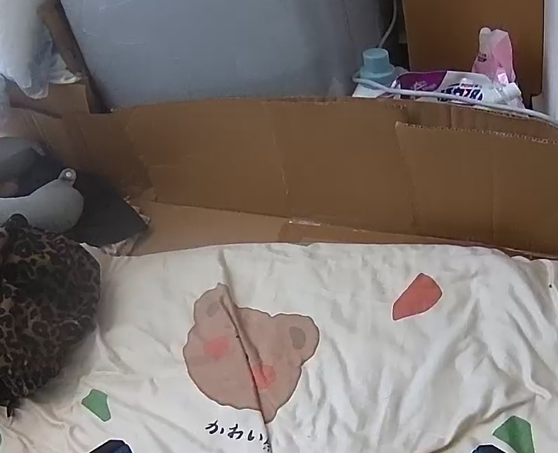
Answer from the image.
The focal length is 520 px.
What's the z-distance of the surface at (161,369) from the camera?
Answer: 68.1cm
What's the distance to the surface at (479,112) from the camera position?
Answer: 61.5cm
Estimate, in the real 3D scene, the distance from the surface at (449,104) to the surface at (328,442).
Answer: 43.4cm
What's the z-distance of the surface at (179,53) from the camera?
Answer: 79.4cm
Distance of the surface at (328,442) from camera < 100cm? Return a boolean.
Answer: true
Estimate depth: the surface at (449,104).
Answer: 63.0cm
